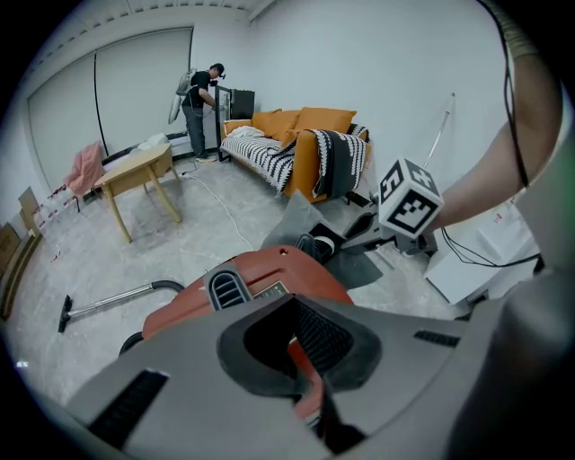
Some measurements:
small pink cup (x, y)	not in the image
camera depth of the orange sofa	22.6 in
